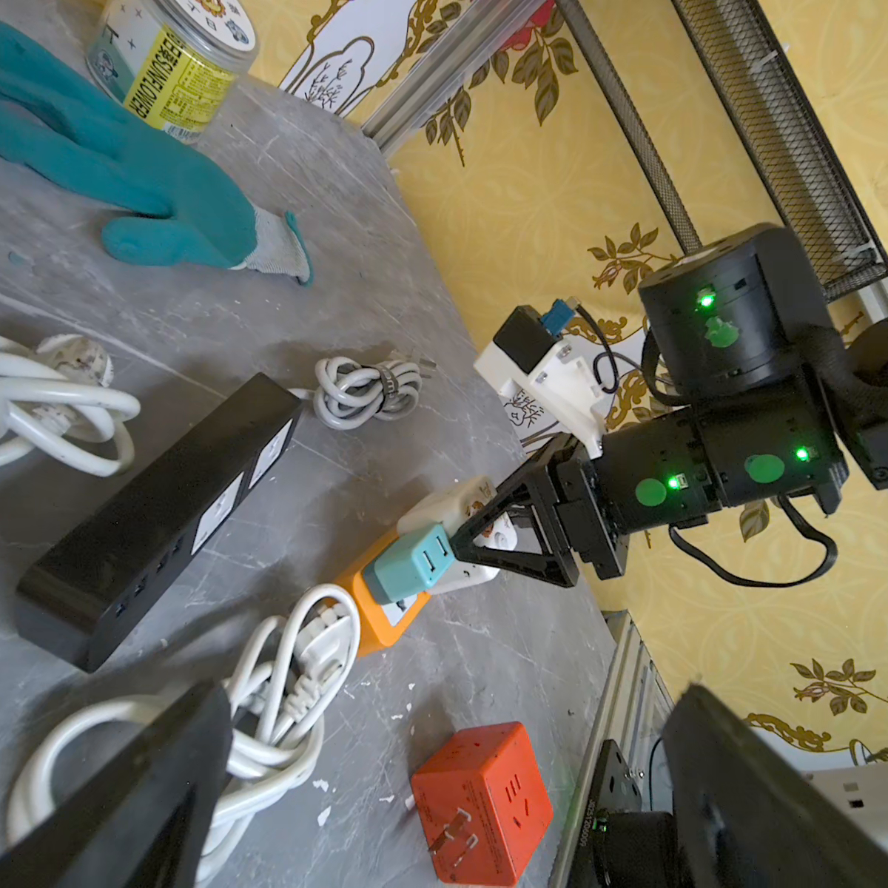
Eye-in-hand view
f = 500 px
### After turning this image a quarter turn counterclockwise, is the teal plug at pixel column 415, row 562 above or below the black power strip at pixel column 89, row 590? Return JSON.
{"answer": "above"}

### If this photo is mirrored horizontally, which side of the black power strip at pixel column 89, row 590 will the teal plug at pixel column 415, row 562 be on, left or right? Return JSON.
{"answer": "left"}

